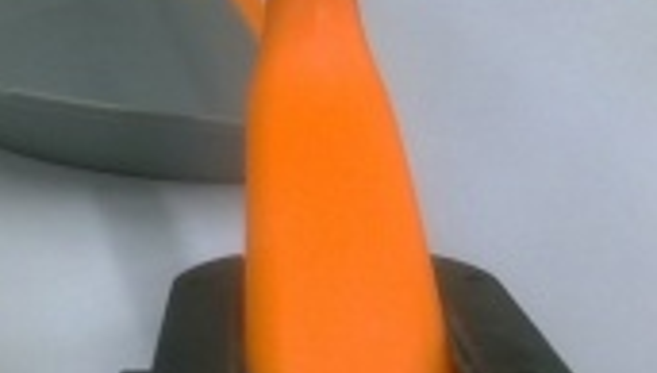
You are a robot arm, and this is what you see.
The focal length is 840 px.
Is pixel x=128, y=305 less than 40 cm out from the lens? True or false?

True

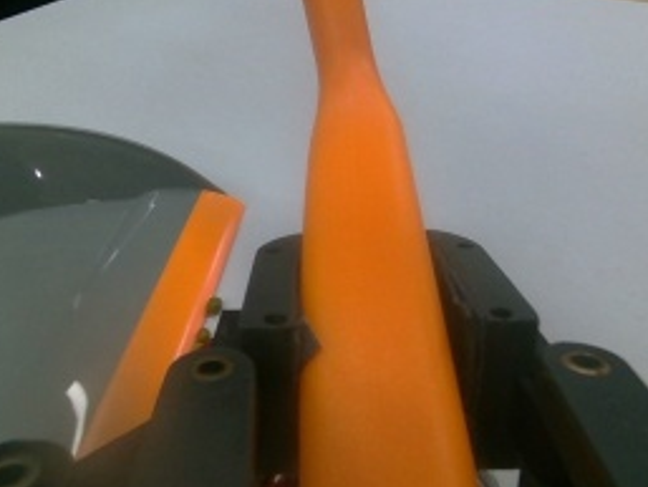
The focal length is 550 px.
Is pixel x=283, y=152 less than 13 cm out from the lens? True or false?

False

